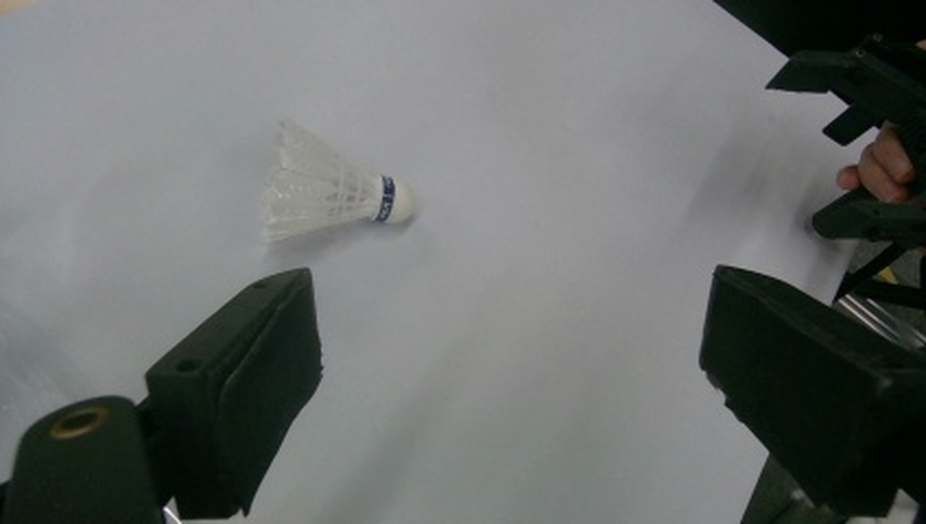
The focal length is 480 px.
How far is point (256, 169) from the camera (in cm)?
27.1
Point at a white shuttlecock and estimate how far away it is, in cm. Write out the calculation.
Location: (322, 193)
Edges: (271, 180), (392, 180)
Size in pixels = 392 - 271 = 121 px
Real size ~ 6.4 cm
Distance from the camera = focal length * real size / size in pixels = 480 * 6.4 / 121 = 25.4 cm
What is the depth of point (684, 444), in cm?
27.5
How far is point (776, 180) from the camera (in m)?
0.373
